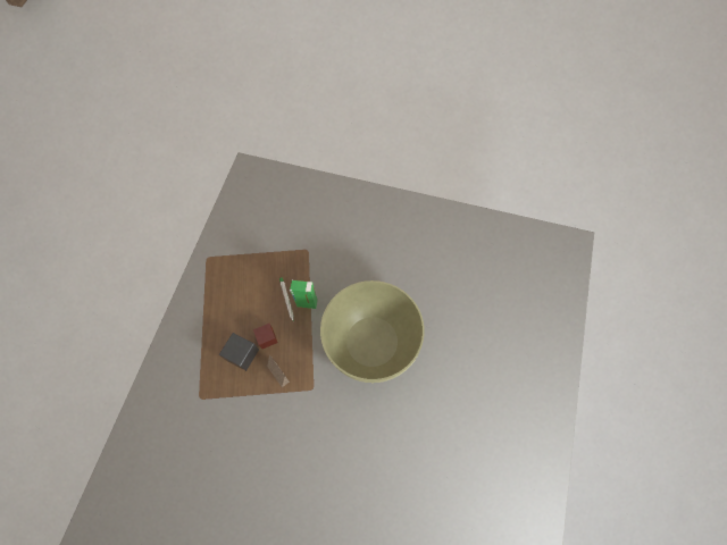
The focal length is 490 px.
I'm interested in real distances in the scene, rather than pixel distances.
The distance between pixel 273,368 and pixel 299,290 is 147 mm.
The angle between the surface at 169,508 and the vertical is 90°.
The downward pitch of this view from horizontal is 67°.
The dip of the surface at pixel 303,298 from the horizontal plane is 90°.
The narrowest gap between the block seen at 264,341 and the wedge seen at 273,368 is 30 mm.
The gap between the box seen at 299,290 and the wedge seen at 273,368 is 109 mm.
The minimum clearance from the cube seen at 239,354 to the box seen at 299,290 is 105 mm.
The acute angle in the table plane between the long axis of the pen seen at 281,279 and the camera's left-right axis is 71°.
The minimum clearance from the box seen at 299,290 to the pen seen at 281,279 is 10 mm.
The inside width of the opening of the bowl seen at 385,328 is 169 mm.
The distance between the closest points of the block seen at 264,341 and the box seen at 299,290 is 60 mm.
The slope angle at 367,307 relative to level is 48°.
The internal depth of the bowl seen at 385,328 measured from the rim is 81 mm.
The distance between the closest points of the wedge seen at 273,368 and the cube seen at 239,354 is 29 mm.
